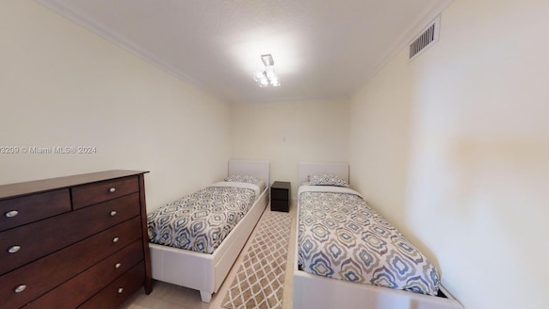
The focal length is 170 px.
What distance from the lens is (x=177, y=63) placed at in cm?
203

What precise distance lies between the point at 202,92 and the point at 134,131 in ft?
4.46

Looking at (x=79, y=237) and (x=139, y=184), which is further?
(x=139, y=184)

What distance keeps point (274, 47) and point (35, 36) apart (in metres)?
1.73

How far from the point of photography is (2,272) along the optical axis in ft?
2.65

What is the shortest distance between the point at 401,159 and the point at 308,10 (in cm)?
153

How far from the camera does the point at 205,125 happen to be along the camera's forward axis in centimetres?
296

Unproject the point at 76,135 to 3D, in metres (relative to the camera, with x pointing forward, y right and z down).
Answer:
(1.35, -1.56, -0.16)

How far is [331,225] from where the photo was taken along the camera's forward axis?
1586 mm

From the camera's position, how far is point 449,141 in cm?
110

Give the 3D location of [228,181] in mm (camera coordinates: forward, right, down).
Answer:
(3349, -908, 518)

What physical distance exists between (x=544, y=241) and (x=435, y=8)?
146 cm

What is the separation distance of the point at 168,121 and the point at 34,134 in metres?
1.11

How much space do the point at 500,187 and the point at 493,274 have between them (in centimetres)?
44

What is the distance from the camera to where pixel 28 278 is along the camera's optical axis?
879 mm

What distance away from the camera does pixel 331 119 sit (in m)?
3.41

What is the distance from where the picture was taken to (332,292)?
1194 millimetres

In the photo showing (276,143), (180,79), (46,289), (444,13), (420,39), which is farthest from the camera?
(276,143)

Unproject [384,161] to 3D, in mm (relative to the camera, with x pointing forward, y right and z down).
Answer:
(1944, 1277, 76)

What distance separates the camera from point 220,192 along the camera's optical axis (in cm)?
264

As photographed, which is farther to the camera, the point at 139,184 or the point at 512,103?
the point at 139,184

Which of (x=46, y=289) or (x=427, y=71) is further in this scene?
(x=427, y=71)

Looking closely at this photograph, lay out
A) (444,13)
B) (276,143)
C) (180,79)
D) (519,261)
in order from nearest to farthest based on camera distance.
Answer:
(519,261)
(444,13)
(180,79)
(276,143)
